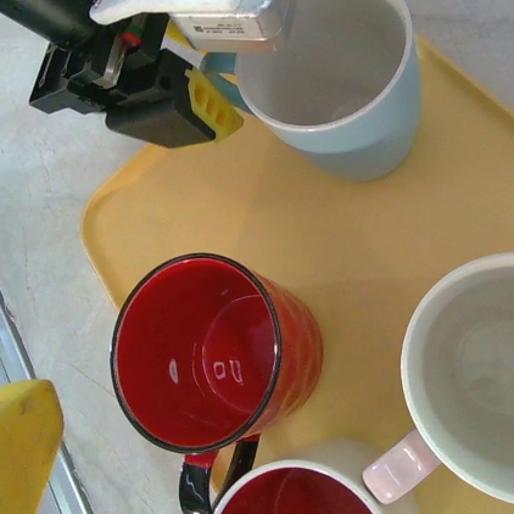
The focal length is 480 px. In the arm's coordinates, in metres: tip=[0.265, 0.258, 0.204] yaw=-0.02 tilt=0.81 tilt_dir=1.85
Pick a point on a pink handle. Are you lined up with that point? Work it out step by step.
Pink handle: pixel (406, 465)
Spot straight below the gripper: (393, 383)
Offset right in the picture ≈ 0.012 m
Offset up in the picture ≈ -0.028 m
Picture right, in the arm's axes = (cos(yaw), sin(yaw)) = (cos(-0.02), sin(-0.02)) = (1.000, -0.020)
Picture up, in the arm's axes = (-sin(yaw), cos(yaw)) = (0.020, 1.000)
Move = offset right × picture right + offset up × picture up = 0.012 × (1.000, -0.020) + (-0.028) × (0.020, 1.000) = (0.011, -0.028) m
Goal = tip + move = (0.265, 0.258) + (0.011, -0.028) = (0.276, 0.230) m
Length of the move = √(0.011² + (-0.028)²) = 0.030 m
Lined up (within 0.02 m)? 0.030 ≥ 0.02, so no
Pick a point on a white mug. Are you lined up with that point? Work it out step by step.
White mug: pixel (508, 319)
Spot straight below the gripper: (393, 383)
Offset right in the picture ≈ 0.062 m
Offset up in the picture ≈ 0.031 m
Picture right, in the arm's axes = (cos(yaw), sin(yaw)) = (cos(-0.02), sin(-0.02)) = (1.000, -0.020)
Picture up, in the arm's axes = (-sin(yaw), cos(yaw)) = (0.020, 1.000)
Move = offset right × picture right + offset up × picture up = 0.062 × (1.000, -0.020) + 0.031 × (0.020, 1.000) = (0.063, 0.030) m
Goal = tip + move = (0.265, 0.258) + (0.063, 0.030) = (0.328, 0.288) m
Length of the move = √(0.063² + 0.030²) = 0.070 m
Lined up (within 0.02 m)? 0.070 ≥ 0.02, so no
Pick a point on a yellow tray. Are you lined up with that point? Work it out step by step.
Yellow tray: pixel (481, 188)
Spot straight below the gripper: (393, 383)
Offset right in the picture ≈ 0.059 m
Offset up in the picture ≈ 0.107 m
Picture right, in the arm's axes = (cos(yaw), sin(yaw)) = (cos(-0.02), sin(-0.02)) = (1.000, -0.020)
Picture up, in the arm's axes = (-sin(yaw), cos(yaw)) = (0.020, 1.000)
Move = offset right × picture right + offset up × picture up = 0.059 × (1.000, -0.020) + 0.107 × (0.020, 1.000) = (0.061, 0.106) m
Goal = tip + move = (0.265, 0.258) + (0.061, 0.106) = (0.326, 0.364) m
Length of the move = √(0.061² + 0.106²) = 0.122 m
Lined up (within 0.02 m)? 0.122 ≥ 0.02, so no
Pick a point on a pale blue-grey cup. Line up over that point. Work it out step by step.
Pale blue-grey cup: pixel (337, 93)
Spot straight below the gripper: (393, 383)
Offset right in the picture ≈ -0.017 m
Offset up in the picture ≈ 0.168 m
Picture right, in the arm's axes = (cos(yaw), sin(yaw)) = (cos(-0.02), sin(-0.02)) = (1.000, -0.020)
Picture up, in the arm's axes = (-sin(yaw), cos(yaw)) = (0.020, 1.000)
Move = offset right × picture right + offset up × picture up = -0.017 × (1.000, -0.020) + 0.168 × (0.020, 1.000) = (-0.014, 0.168) m
Goal = tip + move = (0.265, 0.258) + (-0.014, 0.168) = (0.251, 0.426) m
Length of the move = √((-0.014)² + 0.168²) = 0.169 m
Lined up to begin with (within 0.02 m)? 0.169 ≥ 0.02, so no
